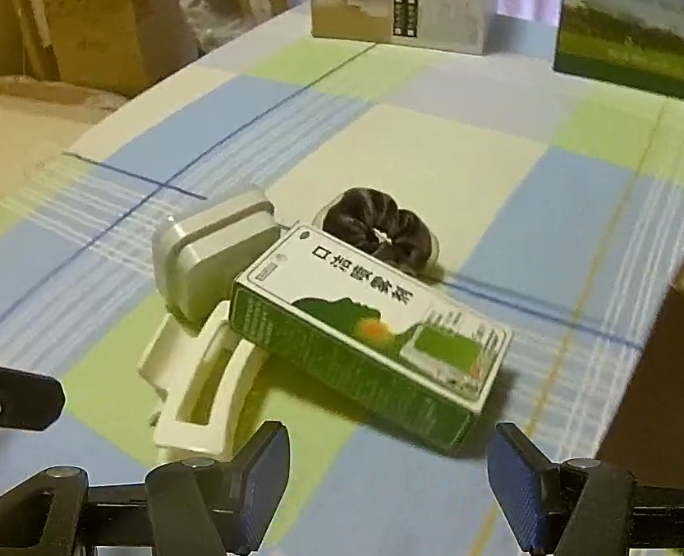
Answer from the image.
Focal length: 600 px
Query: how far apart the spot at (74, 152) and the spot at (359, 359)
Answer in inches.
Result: roughly 14 inches
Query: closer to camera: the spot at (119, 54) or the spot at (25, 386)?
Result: the spot at (25, 386)
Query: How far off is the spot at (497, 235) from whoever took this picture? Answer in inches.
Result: roughly 14 inches
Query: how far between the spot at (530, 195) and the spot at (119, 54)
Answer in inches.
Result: roughly 41 inches
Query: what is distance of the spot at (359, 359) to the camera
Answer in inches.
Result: roughly 10 inches
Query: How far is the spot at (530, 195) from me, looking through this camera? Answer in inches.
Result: roughly 15 inches
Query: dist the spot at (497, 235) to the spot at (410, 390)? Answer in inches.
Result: roughly 6 inches
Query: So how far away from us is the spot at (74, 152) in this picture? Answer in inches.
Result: roughly 19 inches
